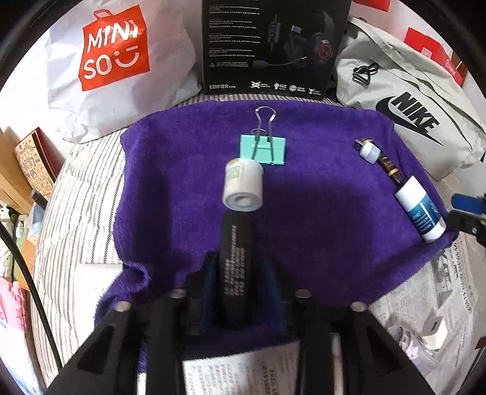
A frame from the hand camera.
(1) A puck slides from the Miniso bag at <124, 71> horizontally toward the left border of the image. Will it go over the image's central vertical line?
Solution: no
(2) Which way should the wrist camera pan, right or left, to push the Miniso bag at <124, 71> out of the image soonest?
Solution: right
